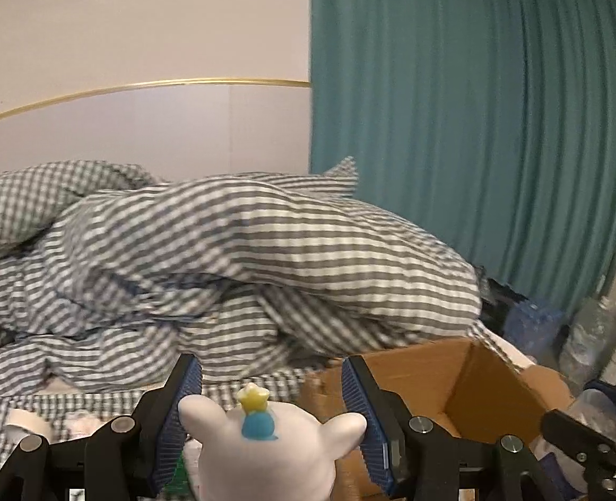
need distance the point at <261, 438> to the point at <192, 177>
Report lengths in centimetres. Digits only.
130.0
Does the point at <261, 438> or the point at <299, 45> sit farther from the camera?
point at <299, 45>
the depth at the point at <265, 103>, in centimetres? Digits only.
123.6
